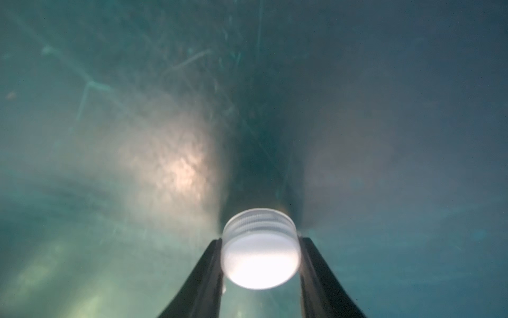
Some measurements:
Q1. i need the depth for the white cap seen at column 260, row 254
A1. around 3.0 inches

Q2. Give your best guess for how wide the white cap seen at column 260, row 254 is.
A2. around 1.4 inches

